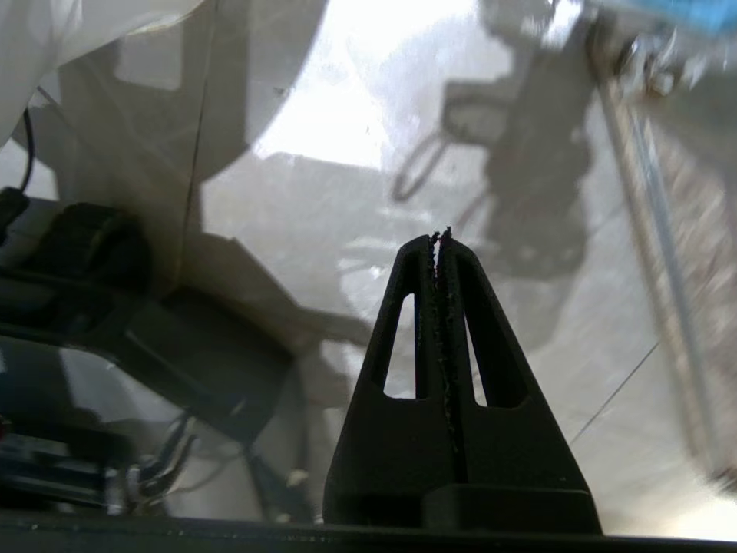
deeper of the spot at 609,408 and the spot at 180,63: the spot at 609,408
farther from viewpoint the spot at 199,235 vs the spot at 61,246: the spot at 199,235
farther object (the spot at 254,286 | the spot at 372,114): the spot at 254,286
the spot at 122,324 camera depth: 0.413 meters
